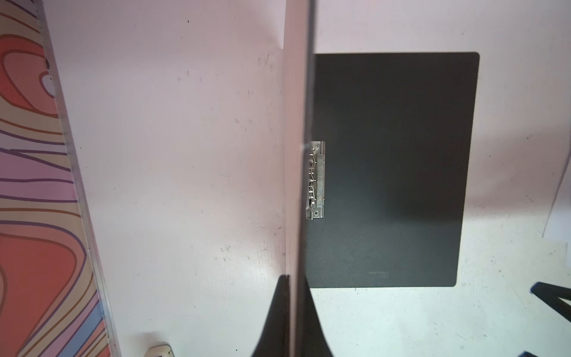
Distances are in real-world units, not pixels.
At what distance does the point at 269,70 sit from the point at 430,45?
21.0 centimetres

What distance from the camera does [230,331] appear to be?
31.1 centimetres

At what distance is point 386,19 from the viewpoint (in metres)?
0.253

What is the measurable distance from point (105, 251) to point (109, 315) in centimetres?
10.2

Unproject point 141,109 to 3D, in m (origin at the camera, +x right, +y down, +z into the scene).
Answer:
(-0.195, -0.082, 0.267)

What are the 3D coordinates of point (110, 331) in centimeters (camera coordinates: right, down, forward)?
(-28.6, 23.6, 32.4)

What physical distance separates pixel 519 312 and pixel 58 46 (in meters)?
0.743

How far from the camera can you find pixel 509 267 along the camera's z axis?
295 mm

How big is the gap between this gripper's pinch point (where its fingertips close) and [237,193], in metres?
0.202

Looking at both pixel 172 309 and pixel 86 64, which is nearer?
pixel 86 64

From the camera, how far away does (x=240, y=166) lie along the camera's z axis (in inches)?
10.89

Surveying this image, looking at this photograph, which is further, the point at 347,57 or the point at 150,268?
the point at 150,268

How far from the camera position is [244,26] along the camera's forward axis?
0.254m

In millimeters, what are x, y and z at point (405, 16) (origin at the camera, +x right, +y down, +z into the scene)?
(151, -189, 253)

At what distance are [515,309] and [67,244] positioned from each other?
0.697 m

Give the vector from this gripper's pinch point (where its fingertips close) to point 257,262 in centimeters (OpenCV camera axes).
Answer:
(-4.2, 6.9, 20.1)

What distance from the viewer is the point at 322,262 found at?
0.294 meters

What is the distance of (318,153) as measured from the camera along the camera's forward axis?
273 millimetres

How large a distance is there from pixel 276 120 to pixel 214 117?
83 millimetres

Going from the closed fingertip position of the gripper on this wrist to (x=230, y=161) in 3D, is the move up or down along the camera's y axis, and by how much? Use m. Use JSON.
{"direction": "up", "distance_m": 0.070}

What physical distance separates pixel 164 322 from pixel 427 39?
1.741 feet

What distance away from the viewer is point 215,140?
0.893ft

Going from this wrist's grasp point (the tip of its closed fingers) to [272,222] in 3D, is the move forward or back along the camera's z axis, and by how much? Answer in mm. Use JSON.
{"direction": "forward", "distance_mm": 193}

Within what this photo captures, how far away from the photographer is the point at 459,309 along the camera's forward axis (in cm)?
30.5

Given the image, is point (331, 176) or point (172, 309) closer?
point (331, 176)
